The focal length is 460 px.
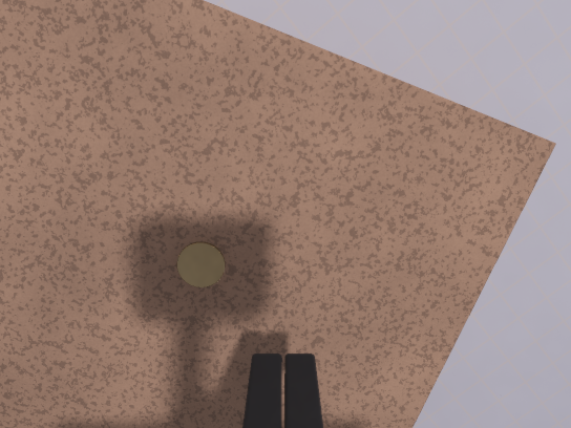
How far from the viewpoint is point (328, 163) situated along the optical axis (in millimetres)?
178

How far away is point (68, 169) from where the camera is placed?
17.4 centimetres

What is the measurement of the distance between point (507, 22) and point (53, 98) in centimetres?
21.3

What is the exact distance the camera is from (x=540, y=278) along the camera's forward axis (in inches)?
10.57

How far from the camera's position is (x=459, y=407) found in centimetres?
28.8

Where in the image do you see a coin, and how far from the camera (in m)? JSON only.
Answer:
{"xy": [201, 264], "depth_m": 0.184}

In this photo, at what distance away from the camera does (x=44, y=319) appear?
18.9 cm

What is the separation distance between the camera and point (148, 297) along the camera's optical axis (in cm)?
18.8

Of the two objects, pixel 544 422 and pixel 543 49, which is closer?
pixel 543 49

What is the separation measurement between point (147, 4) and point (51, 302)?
0.12 m

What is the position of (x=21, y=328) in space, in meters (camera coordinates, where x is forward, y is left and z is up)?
(0.189, 0.107, -0.047)

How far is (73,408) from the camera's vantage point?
0.654 ft

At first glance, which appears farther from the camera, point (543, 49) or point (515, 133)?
point (543, 49)

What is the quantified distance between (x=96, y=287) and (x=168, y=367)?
0.149 ft

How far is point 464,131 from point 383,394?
11.7 centimetres

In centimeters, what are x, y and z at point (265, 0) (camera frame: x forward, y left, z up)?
(22.6, 1.0, 10.3)

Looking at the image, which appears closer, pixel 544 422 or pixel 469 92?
pixel 469 92

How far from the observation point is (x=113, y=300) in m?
0.19

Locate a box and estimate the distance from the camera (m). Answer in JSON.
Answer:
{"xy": [165, 161], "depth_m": 0.175}
